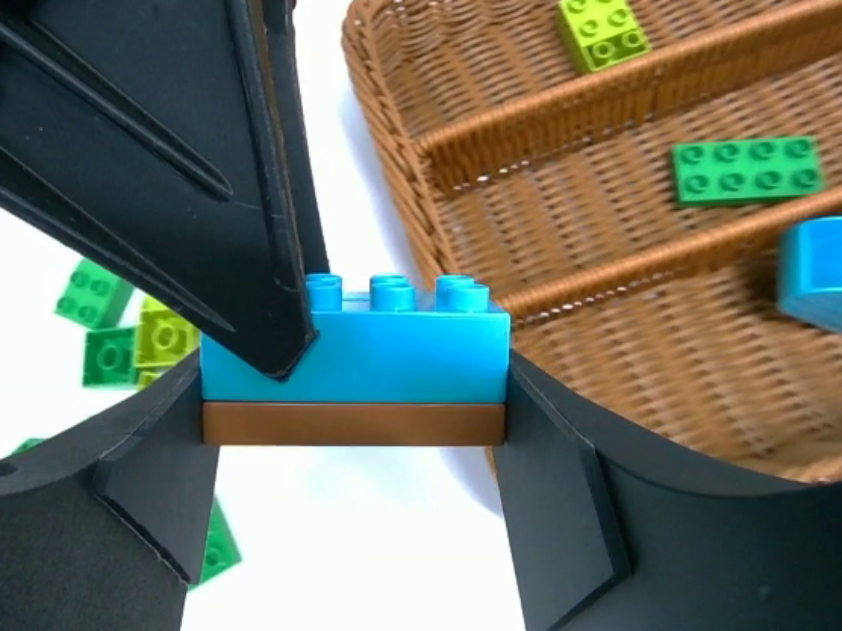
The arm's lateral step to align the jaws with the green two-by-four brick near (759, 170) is 7.6 inches to the right.
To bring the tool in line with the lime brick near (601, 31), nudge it right.
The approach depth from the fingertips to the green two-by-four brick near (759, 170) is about 5.6 inches.
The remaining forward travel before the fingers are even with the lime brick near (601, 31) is 8.8 inches.
